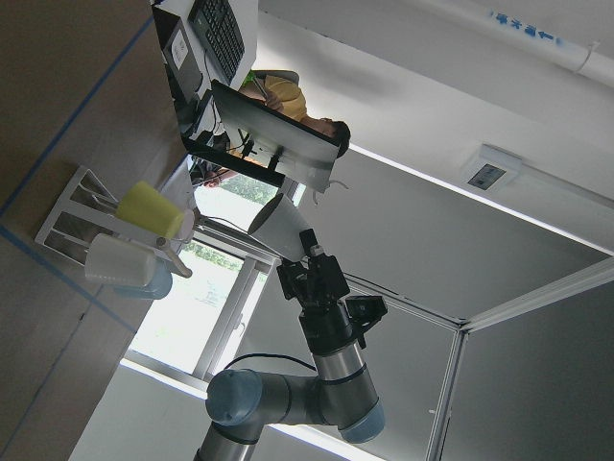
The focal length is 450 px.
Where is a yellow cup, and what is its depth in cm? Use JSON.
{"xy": [144, 206], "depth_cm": 68.1}
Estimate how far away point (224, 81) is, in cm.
143.4
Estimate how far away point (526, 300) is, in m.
1.069
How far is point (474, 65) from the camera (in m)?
2.257
